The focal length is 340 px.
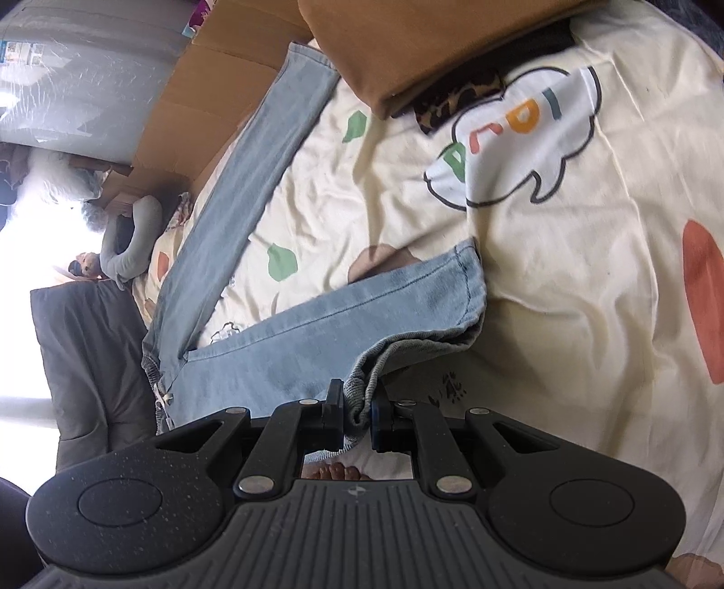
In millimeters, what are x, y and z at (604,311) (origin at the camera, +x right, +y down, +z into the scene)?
(146, 1, 165)

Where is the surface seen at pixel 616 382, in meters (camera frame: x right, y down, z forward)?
(0.143, 0.042, 0.147)

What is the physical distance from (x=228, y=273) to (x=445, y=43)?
471 millimetres

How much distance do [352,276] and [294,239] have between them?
137mm

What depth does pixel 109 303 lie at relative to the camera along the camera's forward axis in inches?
32.82

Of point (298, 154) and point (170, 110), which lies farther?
point (170, 110)

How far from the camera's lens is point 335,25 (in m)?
0.237

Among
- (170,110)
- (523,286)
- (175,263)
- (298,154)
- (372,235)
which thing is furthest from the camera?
(175,263)

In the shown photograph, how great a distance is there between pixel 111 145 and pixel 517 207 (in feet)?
3.310

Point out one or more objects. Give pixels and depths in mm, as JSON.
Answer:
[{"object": "brown cardboard box", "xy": [219, 79], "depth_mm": 514}]

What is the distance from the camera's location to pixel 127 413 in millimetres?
779

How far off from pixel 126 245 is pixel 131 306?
19.2 cm

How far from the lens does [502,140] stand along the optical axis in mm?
198

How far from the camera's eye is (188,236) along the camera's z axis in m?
0.693

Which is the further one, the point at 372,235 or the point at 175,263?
the point at 175,263

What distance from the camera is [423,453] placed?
0.223 feet

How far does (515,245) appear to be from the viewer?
0.214 metres

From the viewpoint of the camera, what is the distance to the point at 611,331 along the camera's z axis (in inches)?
6.21
